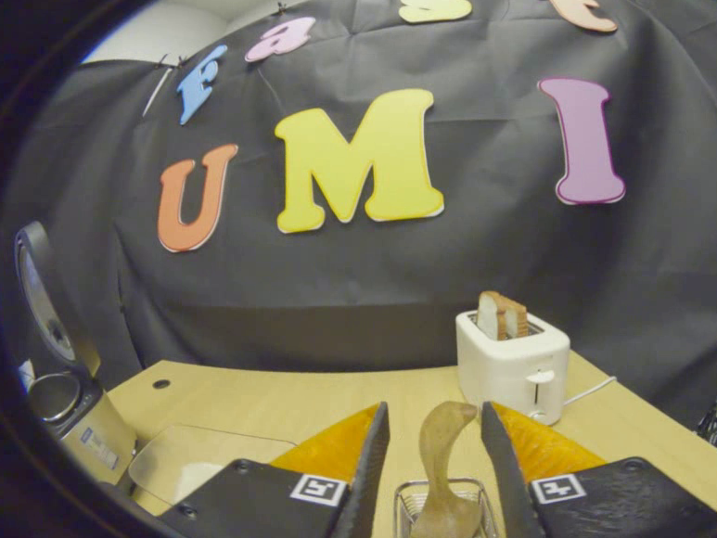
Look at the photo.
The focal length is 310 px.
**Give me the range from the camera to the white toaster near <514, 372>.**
The camera is 29.9 cm from the white toaster near <514, 372>.

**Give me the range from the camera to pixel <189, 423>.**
The camera is 45.2 cm from pixel <189, 423>.

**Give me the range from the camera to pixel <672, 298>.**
The camera is 36.6 cm from pixel <672, 298>.

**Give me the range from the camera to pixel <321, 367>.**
The camera is 66.8 cm from pixel <321, 367>.

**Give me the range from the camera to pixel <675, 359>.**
The camera is 34.4 cm from pixel <675, 359>.

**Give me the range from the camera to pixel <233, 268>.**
The camera is 69.1 cm from pixel <233, 268>.

